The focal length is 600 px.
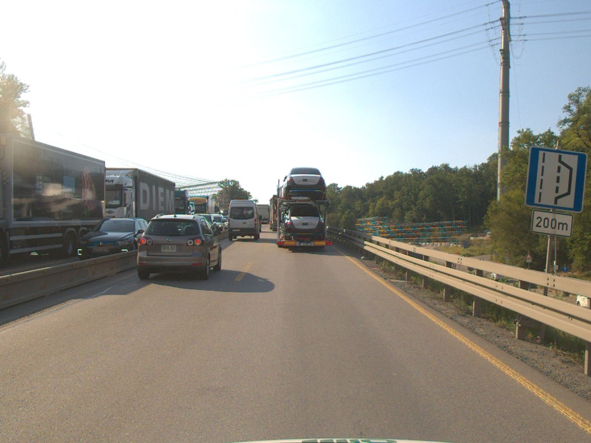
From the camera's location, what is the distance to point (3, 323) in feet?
28.8

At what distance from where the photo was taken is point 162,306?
34.5ft

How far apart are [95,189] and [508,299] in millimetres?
20604

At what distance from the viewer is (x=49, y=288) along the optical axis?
11.7m

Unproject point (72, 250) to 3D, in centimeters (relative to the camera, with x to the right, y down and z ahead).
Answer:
(-847, 104, 2302)

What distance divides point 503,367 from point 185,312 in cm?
538

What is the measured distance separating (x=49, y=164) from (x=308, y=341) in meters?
15.9

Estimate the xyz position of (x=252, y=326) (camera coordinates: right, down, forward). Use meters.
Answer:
(-0.62, 1.46, 8.78)

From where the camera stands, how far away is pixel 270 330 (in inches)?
326

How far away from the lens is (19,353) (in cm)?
695

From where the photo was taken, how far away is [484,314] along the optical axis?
33.8 feet

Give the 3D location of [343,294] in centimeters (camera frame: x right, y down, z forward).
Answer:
(100, 144, 1243)

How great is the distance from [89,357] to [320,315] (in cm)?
405

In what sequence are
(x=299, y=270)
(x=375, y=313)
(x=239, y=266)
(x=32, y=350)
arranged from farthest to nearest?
(x=239, y=266)
(x=299, y=270)
(x=375, y=313)
(x=32, y=350)

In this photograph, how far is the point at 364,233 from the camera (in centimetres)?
2620

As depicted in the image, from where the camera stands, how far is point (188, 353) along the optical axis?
269 inches

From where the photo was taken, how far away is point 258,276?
16136 mm

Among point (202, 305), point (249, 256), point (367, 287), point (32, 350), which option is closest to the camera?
point (32, 350)

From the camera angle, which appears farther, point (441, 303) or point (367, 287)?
point (367, 287)

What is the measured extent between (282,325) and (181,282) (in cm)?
632

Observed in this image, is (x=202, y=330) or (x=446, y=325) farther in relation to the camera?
(x=446, y=325)

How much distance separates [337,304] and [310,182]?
52.9 feet
